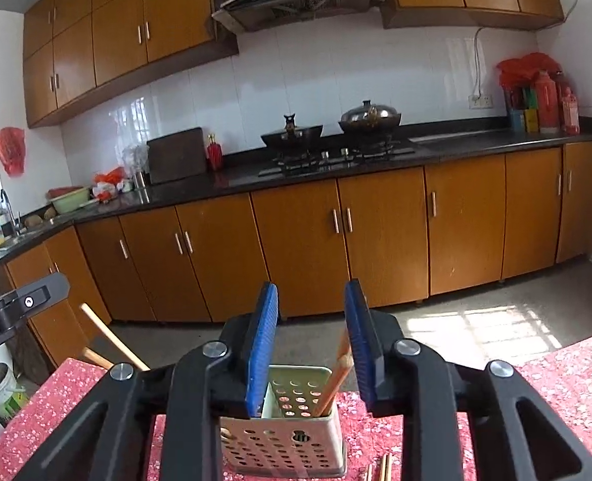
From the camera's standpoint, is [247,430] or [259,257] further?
[259,257]

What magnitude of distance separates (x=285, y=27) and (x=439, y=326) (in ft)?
5.973

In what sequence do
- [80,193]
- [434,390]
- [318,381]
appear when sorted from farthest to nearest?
[80,193], [318,381], [434,390]

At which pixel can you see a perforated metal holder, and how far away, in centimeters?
(284, 437), 23.6 centimeters

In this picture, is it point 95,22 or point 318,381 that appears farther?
point 95,22

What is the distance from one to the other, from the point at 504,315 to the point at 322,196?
1.037 metres

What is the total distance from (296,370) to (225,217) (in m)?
1.171

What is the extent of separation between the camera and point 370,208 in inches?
51.13

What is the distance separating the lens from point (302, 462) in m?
0.263

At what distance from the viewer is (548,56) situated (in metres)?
1.200

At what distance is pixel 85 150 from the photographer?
1.944m

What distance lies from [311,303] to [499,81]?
5.638 ft

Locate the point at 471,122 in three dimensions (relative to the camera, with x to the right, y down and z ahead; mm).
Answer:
(1064, -698, 1578)

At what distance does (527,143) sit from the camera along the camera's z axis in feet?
3.572

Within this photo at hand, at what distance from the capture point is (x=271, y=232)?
1.383 metres

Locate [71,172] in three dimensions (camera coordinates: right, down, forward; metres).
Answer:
(-1.854, -0.502, 2.027)

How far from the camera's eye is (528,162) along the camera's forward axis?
1120 mm

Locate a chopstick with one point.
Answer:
(336,371)

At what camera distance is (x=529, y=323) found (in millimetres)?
1101
